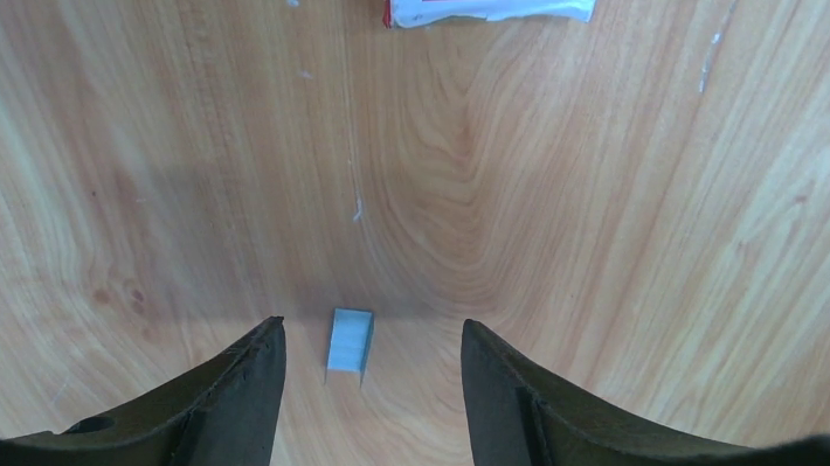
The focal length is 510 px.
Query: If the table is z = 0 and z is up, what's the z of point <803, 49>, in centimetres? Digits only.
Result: 0.0
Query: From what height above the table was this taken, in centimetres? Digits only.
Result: 11.6
